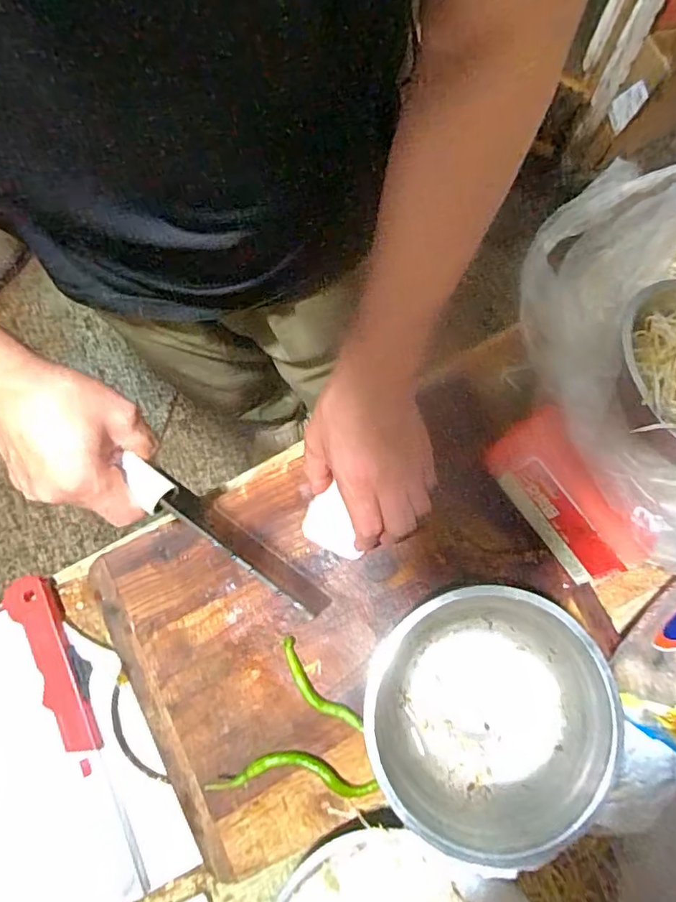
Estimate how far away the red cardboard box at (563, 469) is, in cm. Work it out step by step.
Edge pixels: (514, 423), (616, 572)
Actual size across the line of sight ≈ 14.9 cm
Size in pixels = √((616 − 514)² + (572 − 423)²) = 181 px
Focal length ≈ 540 px
Depth = focal length × actual size / size in pixels = 540 × 14.9 / 181 = 44.5 cm
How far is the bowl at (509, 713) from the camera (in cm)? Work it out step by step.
Edge pixels: (493, 585), (493, 875)
Actual size across the line of sight ≈ 22.8 cm
Size in pixels = 875 − 585 = 290 px
Depth = focal length × actual size / size in pixels = 540 × 22.8 / 290 = 42.5 cm
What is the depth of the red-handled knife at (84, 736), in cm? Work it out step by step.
Edge pixels: (22, 578), (149, 889)
Actual size across the line of sight ≈ 29.1 cm
Size in pixels = √((149 − 22)² + (889 − 578)²) = 336 px
Depth = focal length × actual size / size in pixels = 540 × 29.1 / 336 = 46.8 cm
